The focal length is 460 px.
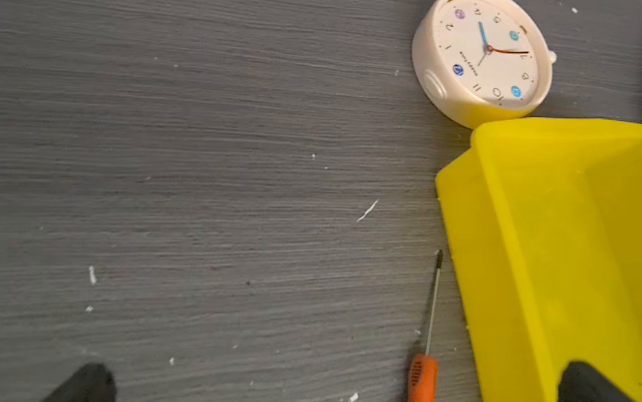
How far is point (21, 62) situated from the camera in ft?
0.995

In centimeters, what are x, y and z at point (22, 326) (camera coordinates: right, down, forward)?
(-16.6, 6.4, 26.7)

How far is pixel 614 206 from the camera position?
1.309 feet

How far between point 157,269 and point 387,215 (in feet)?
0.554

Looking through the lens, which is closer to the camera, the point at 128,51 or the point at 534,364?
the point at 534,364

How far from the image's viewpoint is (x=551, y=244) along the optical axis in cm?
39.6

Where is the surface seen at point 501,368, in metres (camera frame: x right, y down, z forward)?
(0.117, 0.099, 0.313)

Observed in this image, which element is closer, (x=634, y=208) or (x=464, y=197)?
(x=464, y=197)

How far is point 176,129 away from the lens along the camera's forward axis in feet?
1.065

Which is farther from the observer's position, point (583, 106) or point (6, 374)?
point (583, 106)

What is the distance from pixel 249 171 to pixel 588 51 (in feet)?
1.396

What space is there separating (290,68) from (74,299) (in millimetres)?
216

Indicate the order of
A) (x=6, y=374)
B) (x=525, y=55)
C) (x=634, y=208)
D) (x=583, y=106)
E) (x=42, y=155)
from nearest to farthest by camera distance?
1. (x=6, y=374)
2. (x=42, y=155)
3. (x=634, y=208)
4. (x=525, y=55)
5. (x=583, y=106)

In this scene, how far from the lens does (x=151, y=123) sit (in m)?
0.320

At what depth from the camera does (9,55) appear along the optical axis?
302 mm

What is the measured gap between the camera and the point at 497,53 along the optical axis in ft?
1.340

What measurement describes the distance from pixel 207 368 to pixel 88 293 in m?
0.082

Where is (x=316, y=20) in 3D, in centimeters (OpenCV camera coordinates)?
(-0.3, -15.1, 39.3)

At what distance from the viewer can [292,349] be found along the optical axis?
0.311 meters

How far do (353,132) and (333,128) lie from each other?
0.018m

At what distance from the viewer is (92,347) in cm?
27.5

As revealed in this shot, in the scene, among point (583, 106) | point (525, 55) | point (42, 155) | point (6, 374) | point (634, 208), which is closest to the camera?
point (6, 374)

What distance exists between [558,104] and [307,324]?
1.099 ft
